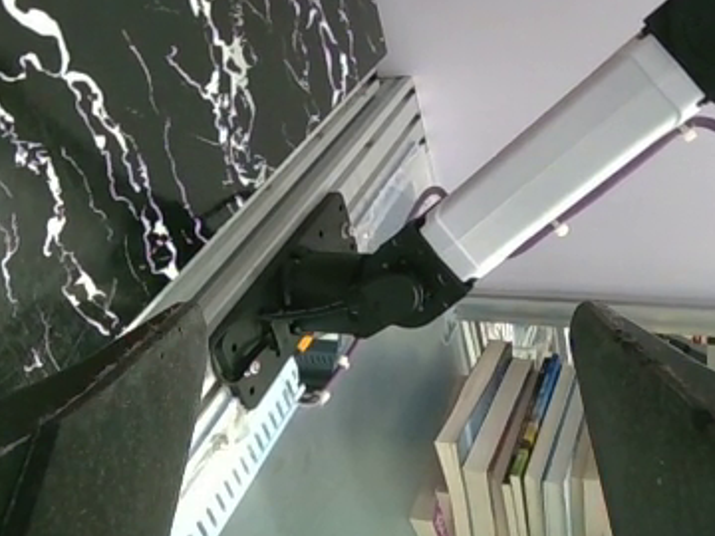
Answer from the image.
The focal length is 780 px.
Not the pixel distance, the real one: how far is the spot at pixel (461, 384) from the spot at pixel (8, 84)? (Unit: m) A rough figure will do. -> 0.71 metres
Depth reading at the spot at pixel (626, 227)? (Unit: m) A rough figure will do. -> 0.82 metres
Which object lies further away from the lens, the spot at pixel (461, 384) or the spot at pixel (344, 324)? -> the spot at pixel (461, 384)
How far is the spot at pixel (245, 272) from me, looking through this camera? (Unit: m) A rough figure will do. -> 0.56 metres
